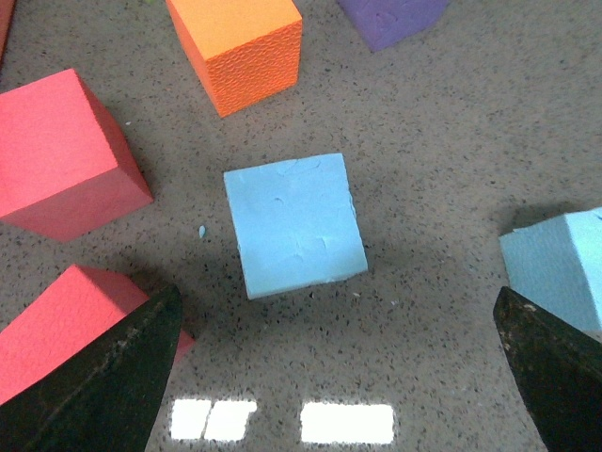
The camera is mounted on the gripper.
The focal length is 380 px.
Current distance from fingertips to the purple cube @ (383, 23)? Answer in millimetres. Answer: approximately 223 mm
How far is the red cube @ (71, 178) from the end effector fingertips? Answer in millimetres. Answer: approximately 144 mm
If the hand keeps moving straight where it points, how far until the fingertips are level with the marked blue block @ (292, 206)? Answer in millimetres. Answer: approximately 85 mm
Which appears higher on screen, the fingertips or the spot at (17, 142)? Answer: the spot at (17, 142)
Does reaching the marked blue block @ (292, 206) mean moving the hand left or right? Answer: left
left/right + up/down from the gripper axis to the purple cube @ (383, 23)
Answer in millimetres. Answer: 46 mm right, 63 mm up
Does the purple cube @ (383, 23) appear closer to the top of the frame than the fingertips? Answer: yes
